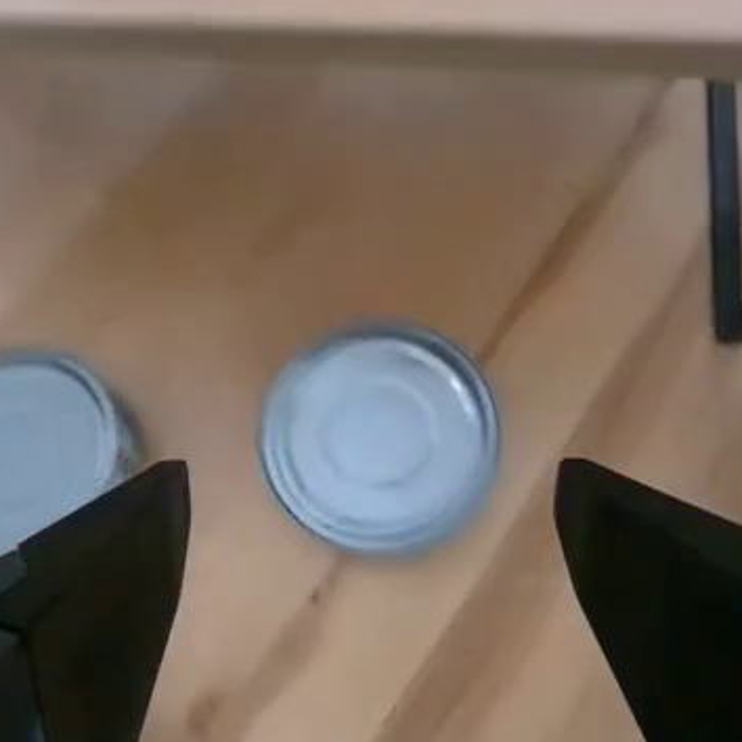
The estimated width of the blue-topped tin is 87 millimetres.
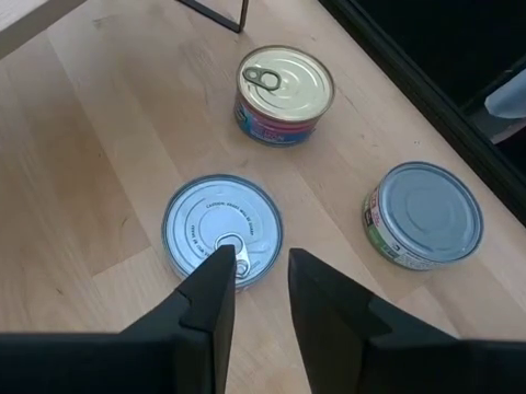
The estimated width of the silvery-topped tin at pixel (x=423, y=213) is 78 millimetres.
